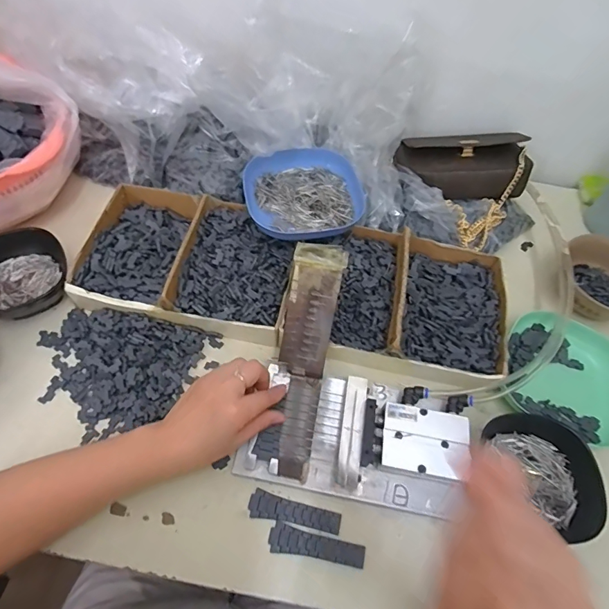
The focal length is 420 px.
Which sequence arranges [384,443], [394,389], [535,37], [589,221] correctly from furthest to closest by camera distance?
[589,221] → [535,37] → [394,389] → [384,443]

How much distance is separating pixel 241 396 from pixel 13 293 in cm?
29.8

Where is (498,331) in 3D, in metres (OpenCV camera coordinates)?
(0.215, 0.030, 0.462)

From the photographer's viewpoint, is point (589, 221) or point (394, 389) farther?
point (589, 221)

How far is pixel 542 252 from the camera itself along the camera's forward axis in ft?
1.855

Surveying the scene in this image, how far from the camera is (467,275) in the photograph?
0.518 m

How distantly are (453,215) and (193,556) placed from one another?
0.479 m

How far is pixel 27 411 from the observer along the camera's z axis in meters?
0.457

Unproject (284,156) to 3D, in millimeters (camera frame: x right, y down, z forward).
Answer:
(-26, -195, 547)

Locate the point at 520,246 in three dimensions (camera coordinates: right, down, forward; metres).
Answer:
(0.299, -0.080, 0.579)

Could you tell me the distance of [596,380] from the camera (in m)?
0.471

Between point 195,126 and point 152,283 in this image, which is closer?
point 152,283

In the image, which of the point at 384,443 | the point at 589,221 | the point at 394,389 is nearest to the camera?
the point at 384,443

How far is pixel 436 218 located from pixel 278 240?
0.207 meters

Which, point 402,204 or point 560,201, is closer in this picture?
point 402,204

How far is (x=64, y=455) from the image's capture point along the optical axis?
0.346 metres

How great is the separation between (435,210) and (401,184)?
2.26 inches

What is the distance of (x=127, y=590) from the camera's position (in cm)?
47.9

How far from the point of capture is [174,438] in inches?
13.98

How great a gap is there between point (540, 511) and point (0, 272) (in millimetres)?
612

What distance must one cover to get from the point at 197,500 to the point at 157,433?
8.4cm

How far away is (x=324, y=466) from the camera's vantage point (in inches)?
15.85

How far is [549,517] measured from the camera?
37.7cm
